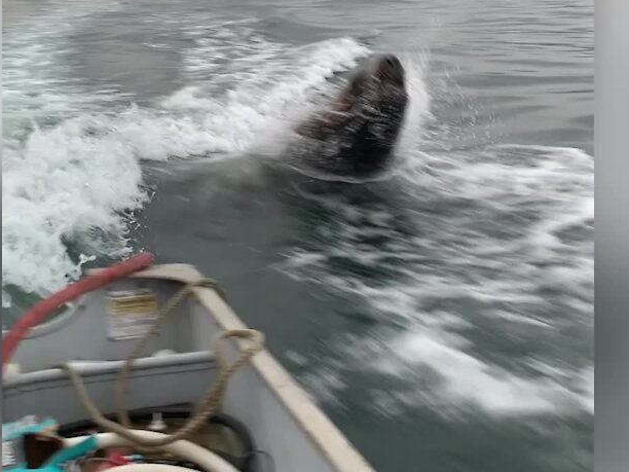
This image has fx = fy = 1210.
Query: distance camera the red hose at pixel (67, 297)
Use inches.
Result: 119.0in
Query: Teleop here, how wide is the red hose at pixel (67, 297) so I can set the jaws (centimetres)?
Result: 3.7cm
